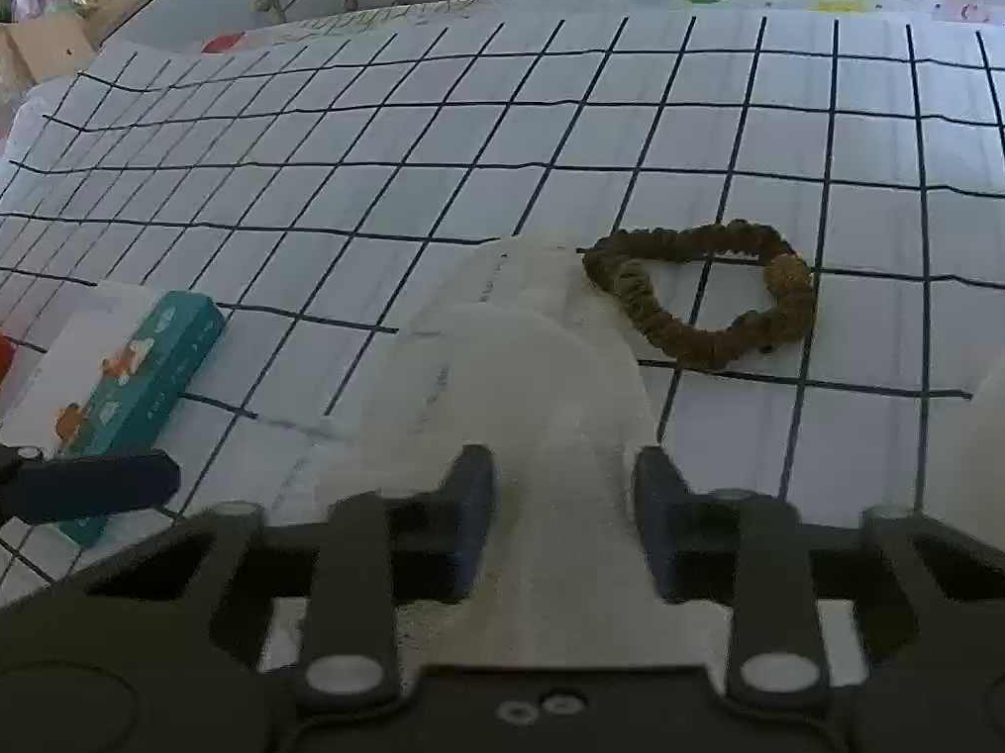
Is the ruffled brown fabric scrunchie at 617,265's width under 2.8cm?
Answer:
nope
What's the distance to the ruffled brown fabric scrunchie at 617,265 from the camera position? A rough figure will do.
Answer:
roughly 24cm
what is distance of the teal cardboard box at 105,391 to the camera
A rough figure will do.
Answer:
roughly 25cm
